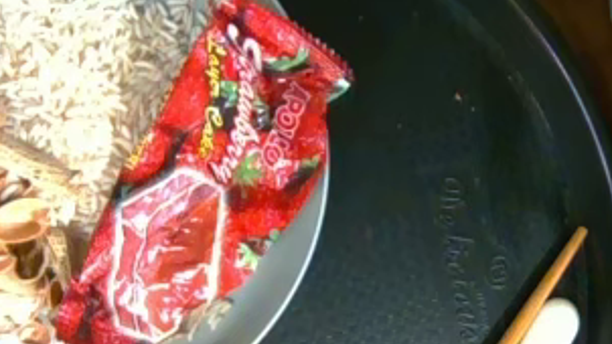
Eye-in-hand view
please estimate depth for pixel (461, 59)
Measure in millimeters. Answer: about 277 millimeters
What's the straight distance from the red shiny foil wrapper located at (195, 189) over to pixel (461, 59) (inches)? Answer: about 5.0 inches
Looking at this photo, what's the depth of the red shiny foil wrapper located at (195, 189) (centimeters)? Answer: about 22.6 centimeters
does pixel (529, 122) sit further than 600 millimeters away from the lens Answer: no
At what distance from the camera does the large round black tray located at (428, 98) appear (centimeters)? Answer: about 27.3 centimeters
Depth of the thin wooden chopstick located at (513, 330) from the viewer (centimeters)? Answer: about 27.2 centimeters
